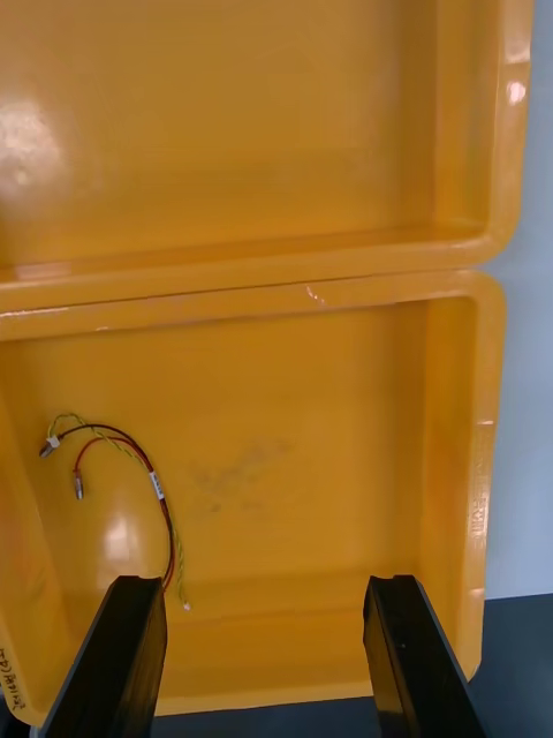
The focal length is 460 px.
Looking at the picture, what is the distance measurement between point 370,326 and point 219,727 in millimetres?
389

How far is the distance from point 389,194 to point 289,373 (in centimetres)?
13.4

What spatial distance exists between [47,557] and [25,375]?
15.3cm

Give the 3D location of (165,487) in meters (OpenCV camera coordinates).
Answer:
(-0.077, 0.090, 0.345)

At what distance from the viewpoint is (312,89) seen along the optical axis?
0.269 m

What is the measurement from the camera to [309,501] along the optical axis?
355mm

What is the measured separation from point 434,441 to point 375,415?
45mm

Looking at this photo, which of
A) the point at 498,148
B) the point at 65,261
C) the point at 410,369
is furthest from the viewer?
the point at 410,369

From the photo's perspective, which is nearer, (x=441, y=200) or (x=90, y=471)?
(x=441, y=200)

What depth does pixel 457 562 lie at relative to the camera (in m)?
0.305

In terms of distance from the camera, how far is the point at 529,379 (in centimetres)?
33.3

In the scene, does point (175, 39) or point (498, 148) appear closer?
point (498, 148)

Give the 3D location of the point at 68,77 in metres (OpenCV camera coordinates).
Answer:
(-0.115, -0.169, 0.261)

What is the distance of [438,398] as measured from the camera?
31.0 centimetres

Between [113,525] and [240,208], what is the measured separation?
0.255 meters

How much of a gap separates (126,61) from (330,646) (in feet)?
1.414

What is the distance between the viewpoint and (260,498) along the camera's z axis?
352 millimetres

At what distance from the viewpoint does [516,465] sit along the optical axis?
1.165 ft

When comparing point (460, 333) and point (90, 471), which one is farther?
point (90, 471)

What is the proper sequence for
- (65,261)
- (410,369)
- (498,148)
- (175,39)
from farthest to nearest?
(410,369)
(65,261)
(175,39)
(498,148)

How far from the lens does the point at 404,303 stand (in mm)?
311

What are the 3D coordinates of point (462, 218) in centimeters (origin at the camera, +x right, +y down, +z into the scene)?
(11.2, -8.6, 25.9)

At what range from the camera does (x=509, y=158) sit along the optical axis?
0.224 meters
